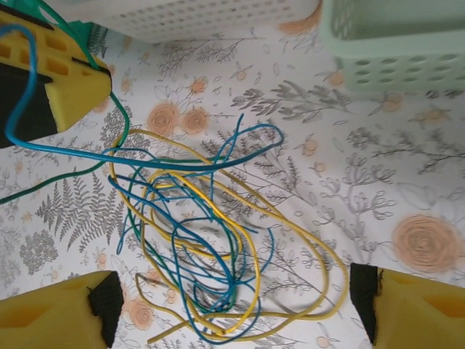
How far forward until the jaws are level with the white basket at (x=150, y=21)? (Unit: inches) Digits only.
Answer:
8.7
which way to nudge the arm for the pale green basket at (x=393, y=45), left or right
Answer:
right
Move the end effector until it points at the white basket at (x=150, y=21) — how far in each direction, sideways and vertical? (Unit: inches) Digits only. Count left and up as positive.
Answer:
[3.0, 3.5]
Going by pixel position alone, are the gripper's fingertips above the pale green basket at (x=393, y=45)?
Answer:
no
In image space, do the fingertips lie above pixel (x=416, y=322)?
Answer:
yes
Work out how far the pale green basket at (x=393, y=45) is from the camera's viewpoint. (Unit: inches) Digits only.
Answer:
5.7
